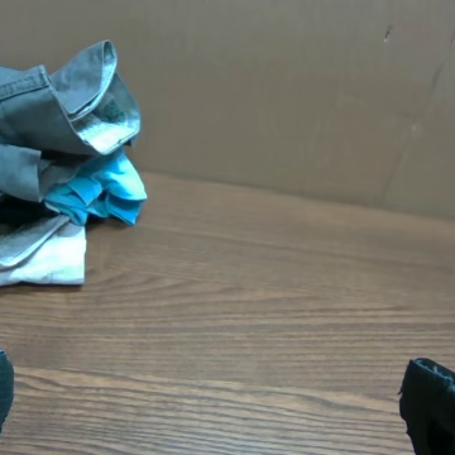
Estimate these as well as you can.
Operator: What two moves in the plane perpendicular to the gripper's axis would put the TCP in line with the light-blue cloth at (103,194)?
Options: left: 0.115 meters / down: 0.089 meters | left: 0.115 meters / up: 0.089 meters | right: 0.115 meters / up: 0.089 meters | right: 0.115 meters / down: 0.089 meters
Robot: left: 0.115 meters / down: 0.089 meters
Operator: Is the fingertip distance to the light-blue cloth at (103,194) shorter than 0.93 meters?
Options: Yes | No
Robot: Yes
